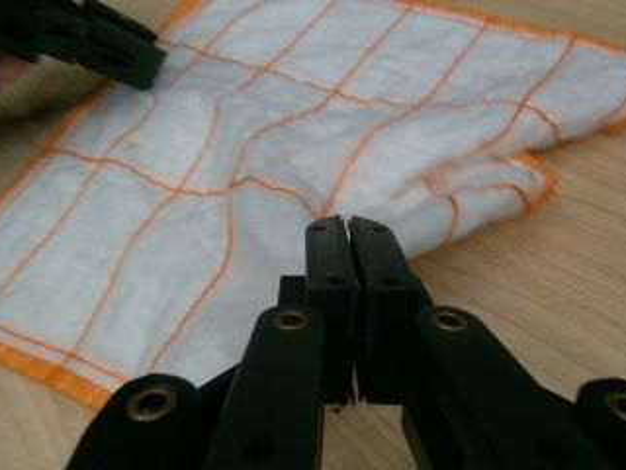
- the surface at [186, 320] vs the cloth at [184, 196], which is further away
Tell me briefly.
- Probably the cloth at [184, 196].
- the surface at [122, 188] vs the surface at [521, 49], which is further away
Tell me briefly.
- Probably the surface at [521, 49].
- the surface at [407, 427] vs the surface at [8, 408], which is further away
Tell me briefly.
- Probably the surface at [8, 408].
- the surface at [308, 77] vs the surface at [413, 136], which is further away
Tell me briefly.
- Probably the surface at [308, 77].
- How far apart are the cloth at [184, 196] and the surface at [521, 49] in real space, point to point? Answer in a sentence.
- It's about 186 mm.
